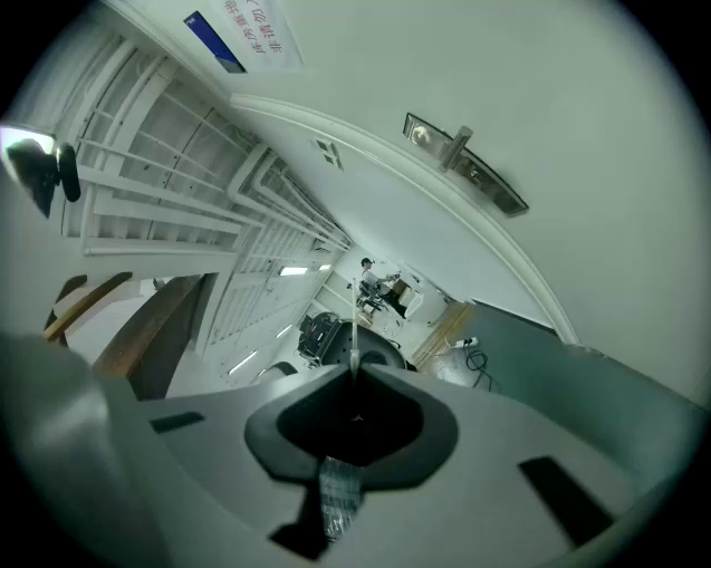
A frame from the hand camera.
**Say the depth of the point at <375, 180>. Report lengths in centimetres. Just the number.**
67.5

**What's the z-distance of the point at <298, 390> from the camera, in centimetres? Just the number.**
6.9

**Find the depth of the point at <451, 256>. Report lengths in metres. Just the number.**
0.910

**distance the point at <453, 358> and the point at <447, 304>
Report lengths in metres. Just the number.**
1.289

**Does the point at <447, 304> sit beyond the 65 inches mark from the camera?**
Yes

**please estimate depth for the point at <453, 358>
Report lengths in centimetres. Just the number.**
130.4

